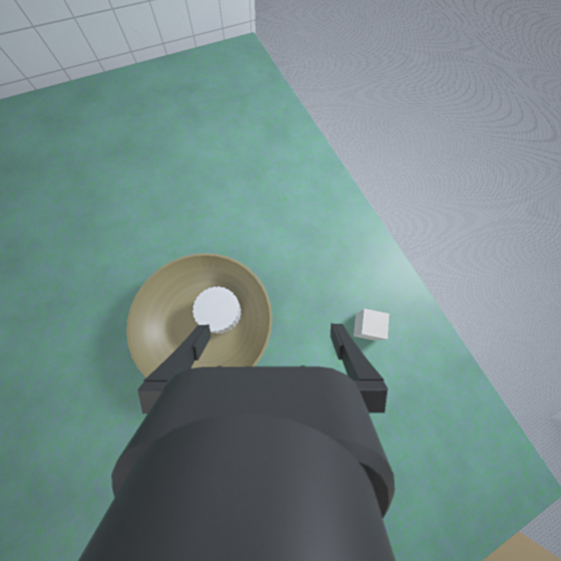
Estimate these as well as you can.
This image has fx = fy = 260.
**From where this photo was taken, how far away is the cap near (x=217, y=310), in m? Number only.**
0.302

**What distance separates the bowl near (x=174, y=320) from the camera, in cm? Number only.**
32.7

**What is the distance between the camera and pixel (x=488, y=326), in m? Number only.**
1.333

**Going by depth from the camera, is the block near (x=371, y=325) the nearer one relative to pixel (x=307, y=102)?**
yes

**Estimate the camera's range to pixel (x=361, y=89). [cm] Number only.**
179.1

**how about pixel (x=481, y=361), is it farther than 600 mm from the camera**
yes

